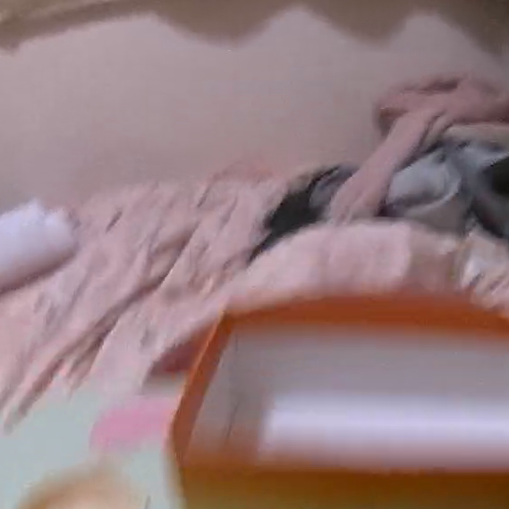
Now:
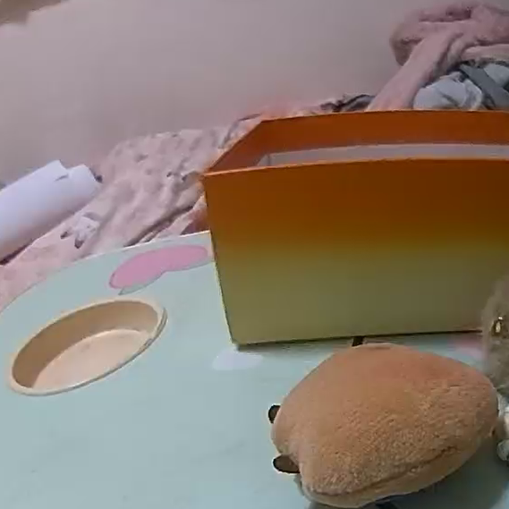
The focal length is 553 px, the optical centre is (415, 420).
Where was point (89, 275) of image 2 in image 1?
[71, 423]
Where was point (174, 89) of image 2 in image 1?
[157, 138]
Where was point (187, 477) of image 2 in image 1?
out of view
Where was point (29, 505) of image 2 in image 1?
out of view
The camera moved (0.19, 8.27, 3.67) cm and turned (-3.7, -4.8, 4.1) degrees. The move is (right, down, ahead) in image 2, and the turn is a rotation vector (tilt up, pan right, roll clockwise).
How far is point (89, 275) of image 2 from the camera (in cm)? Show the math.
Same point in image 1: (71, 423)
Lens distortion: too large to triangulate
Estimated depth: about 27.9 cm
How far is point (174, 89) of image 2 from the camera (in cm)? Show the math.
Same point in image 1: (157, 138)
Lens distortion: too large to triangulate
Estimated depth: about 98.7 cm
